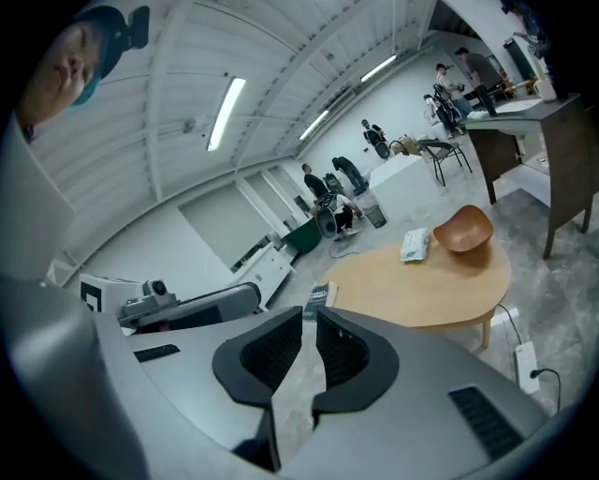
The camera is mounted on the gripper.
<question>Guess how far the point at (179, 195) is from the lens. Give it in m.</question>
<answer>The point at (179, 195) has a depth from the camera of 2.146 m.</answer>
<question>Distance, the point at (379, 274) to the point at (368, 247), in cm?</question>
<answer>The segment joining the point at (379, 274) and the point at (368, 247) has a length of 117.3 cm.</answer>
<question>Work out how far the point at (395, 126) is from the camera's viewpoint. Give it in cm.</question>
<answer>The z-distance from the camera to the point at (395, 126) is 302.5 cm.</answer>
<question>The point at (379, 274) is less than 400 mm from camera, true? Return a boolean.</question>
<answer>False</answer>
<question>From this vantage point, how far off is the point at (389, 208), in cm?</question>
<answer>The point at (389, 208) sits 165.9 cm from the camera.</answer>
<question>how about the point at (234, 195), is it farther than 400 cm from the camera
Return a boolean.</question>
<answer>False</answer>
